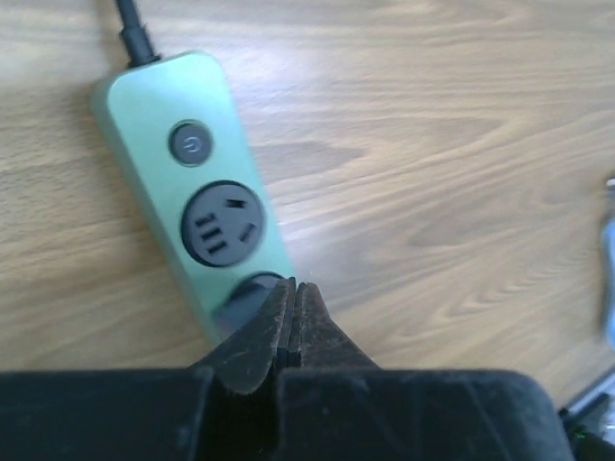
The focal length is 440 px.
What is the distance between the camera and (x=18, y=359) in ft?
0.58

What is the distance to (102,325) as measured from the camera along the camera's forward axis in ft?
0.63

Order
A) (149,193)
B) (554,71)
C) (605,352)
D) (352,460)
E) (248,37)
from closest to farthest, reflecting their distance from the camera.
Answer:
1. (352,460)
2. (149,193)
3. (248,37)
4. (554,71)
5. (605,352)

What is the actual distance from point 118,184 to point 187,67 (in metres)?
0.06

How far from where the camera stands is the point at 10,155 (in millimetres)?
163

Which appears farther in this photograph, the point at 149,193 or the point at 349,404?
the point at 149,193

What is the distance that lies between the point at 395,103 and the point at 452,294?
15.1cm

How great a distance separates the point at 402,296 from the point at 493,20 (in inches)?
7.72

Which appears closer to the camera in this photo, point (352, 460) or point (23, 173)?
point (352, 460)

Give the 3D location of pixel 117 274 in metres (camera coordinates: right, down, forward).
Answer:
(-0.082, 0.019, 0.191)

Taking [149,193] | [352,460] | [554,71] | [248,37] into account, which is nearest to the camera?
[352,460]

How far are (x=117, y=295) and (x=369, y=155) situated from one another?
15.4 centimetres

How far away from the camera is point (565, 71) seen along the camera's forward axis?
1.173ft

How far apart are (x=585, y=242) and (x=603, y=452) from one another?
0.24m

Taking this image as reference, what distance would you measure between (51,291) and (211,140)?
0.296 ft

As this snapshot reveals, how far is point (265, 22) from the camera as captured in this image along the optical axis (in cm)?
20.7

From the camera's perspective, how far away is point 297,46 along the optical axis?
0.717 feet

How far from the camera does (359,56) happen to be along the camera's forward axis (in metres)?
0.24

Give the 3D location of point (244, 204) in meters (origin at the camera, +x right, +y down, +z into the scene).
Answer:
(-0.025, -0.010, 0.177)

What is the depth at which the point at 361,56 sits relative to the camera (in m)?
0.24

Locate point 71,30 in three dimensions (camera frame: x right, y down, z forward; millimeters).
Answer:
(-88, -75, 166)

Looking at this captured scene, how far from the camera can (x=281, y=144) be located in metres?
0.22

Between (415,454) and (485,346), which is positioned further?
(485,346)
